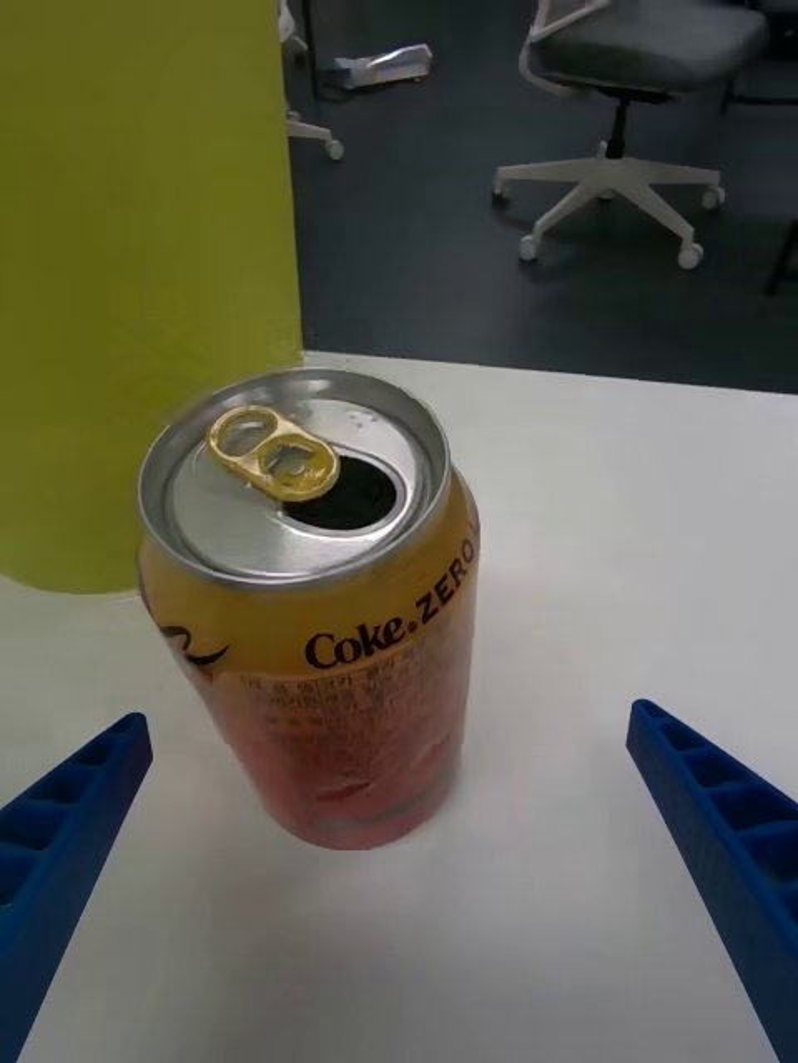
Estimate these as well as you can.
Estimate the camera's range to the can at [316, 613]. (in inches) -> Its depth is about 4.0 inches.
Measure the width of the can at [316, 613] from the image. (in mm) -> 60 millimeters
